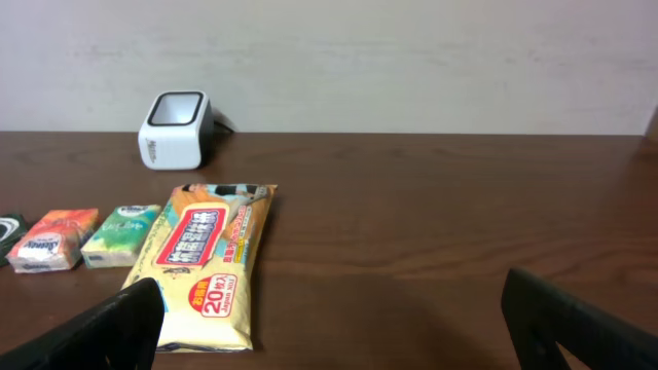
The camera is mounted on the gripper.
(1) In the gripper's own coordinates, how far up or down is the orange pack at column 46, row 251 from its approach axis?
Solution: Down: 11.6 cm.
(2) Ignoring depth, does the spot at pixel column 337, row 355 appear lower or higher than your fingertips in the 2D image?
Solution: Lower.
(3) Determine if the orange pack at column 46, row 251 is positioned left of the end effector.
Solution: Yep.
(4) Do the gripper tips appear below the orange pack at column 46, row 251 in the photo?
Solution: Yep.
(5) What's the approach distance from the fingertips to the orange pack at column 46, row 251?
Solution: 18.2 cm.
